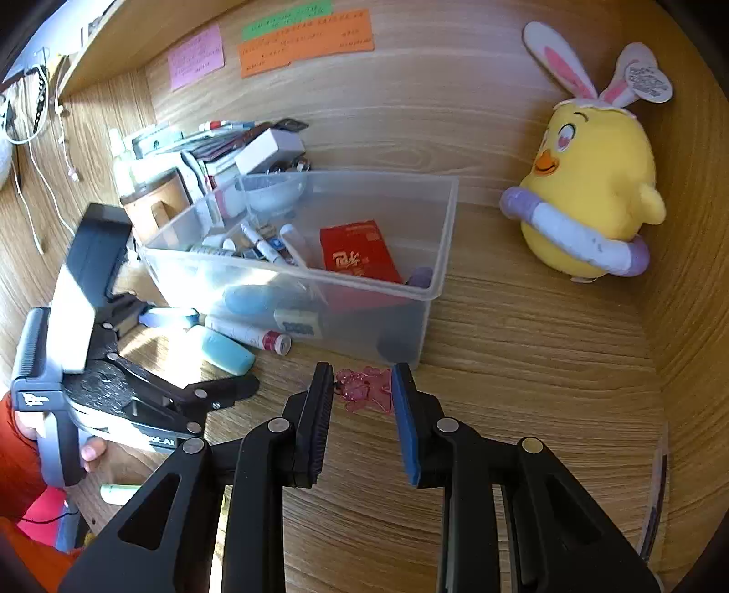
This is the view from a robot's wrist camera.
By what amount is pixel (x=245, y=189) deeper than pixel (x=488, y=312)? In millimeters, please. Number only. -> 106
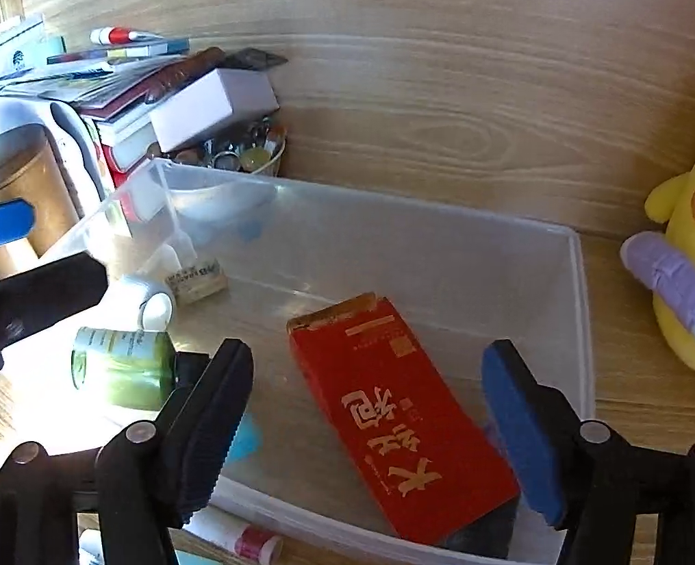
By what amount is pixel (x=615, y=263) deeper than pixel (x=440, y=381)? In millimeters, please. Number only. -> 86
